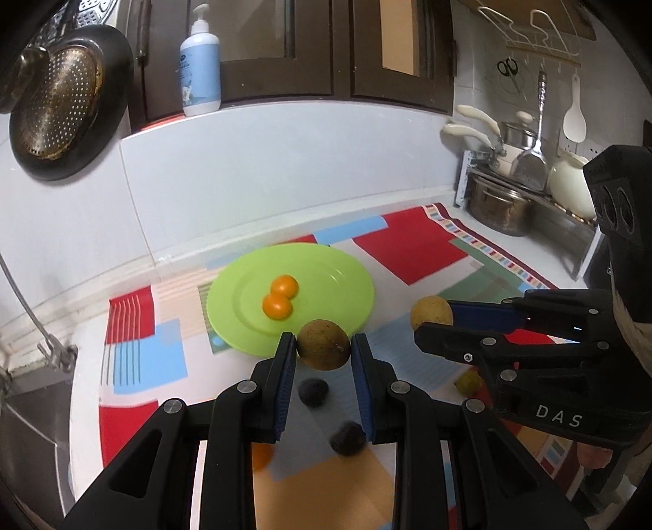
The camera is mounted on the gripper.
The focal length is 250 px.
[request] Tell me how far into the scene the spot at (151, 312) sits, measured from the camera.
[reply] Maybe 306 mm.
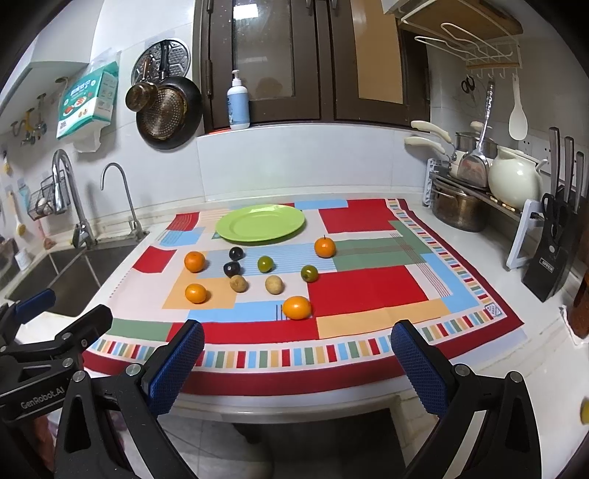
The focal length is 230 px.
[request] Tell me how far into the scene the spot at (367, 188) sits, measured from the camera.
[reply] Maybe 662 mm.
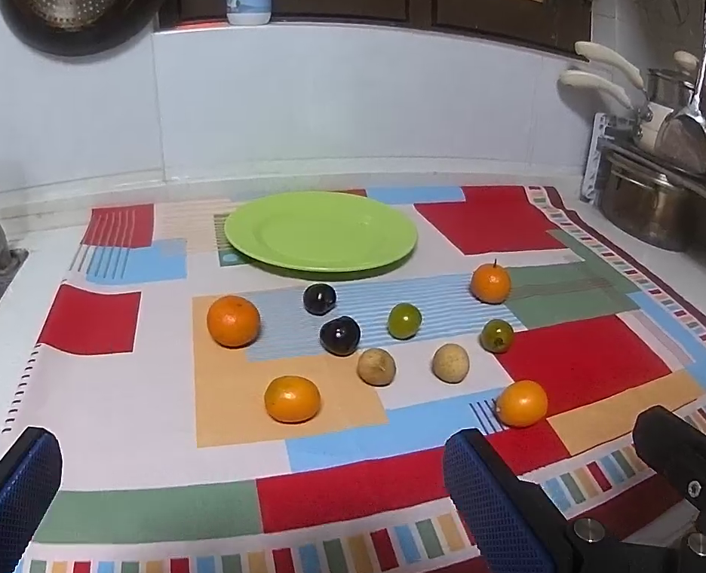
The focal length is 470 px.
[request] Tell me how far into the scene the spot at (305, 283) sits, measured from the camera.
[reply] Maybe 450 mm.
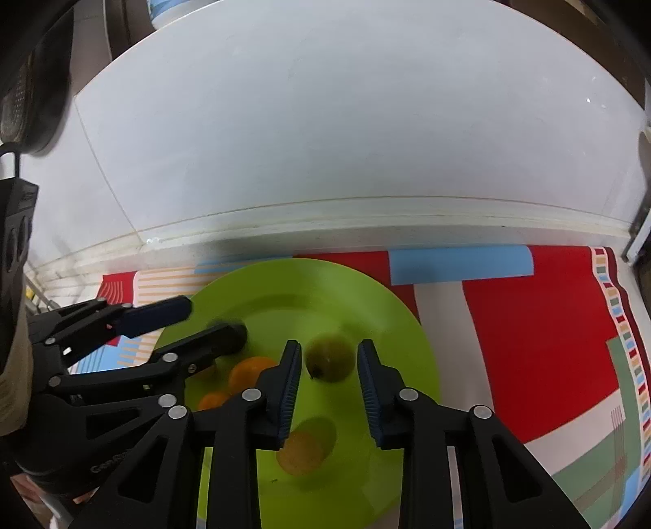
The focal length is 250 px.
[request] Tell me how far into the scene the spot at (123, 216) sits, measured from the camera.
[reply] Maybe 206 mm.
